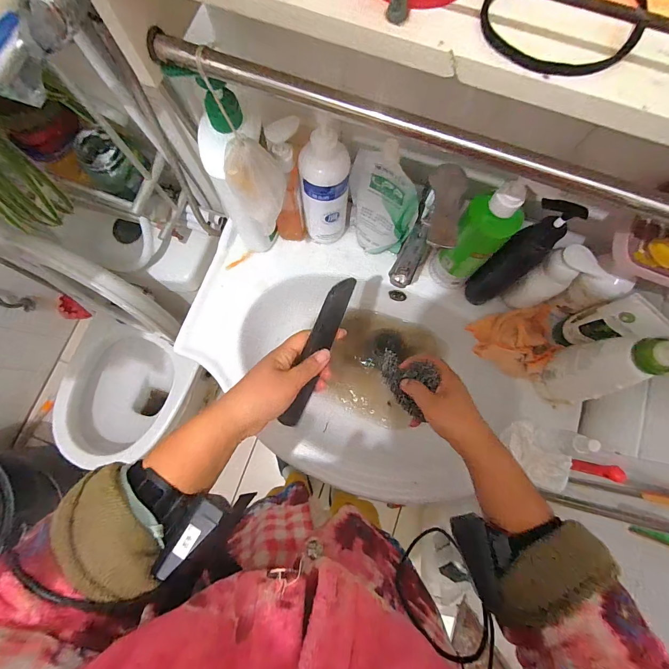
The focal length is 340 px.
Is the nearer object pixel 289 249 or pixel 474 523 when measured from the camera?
pixel 474 523

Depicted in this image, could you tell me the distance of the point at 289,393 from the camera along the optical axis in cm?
34.1

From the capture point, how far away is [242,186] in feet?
1.169

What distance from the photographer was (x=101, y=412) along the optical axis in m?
1.092

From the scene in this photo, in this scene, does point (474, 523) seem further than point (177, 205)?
No

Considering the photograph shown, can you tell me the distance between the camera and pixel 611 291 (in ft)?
1.418

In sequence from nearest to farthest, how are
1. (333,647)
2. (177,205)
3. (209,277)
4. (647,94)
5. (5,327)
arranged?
(647,94) → (333,647) → (209,277) → (177,205) → (5,327)

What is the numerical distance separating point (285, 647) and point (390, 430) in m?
0.377

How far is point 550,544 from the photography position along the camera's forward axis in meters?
0.299

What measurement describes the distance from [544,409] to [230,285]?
1.713 ft

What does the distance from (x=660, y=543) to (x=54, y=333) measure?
1.917 metres

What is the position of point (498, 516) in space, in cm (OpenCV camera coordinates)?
(15.8, 17.5, 32.5)

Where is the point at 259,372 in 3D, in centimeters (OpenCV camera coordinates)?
(-7.6, 3.9, 34.4)

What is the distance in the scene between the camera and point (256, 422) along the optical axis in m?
0.331

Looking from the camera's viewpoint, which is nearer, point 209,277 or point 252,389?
point 252,389

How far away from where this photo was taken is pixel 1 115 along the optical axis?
50.8 cm

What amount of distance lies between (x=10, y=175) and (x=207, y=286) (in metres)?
0.362

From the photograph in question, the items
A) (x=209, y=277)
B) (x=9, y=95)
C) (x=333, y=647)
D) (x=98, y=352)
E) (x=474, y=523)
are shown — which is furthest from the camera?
(x=98, y=352)

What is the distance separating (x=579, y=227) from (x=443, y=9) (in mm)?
406

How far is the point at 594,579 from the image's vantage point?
0.909ft

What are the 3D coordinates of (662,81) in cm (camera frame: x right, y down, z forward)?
(17.4, -13.4, 17.9)

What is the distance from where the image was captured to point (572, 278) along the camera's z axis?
447 mm

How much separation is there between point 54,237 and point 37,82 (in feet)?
1.539
